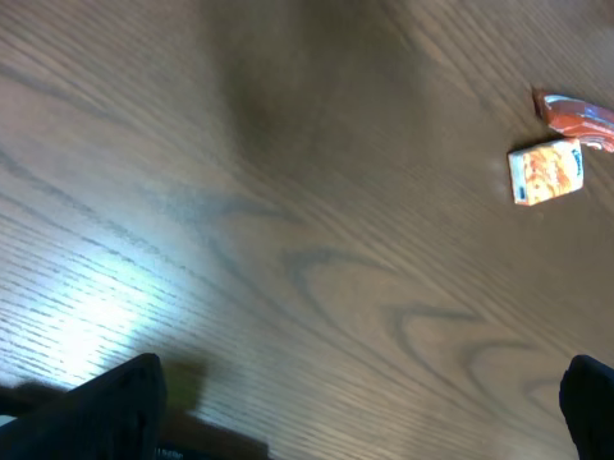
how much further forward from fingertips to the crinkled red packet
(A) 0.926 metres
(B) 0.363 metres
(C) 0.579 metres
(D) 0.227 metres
(B) 0.363 metres
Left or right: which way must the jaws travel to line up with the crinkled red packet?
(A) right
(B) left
(A) right
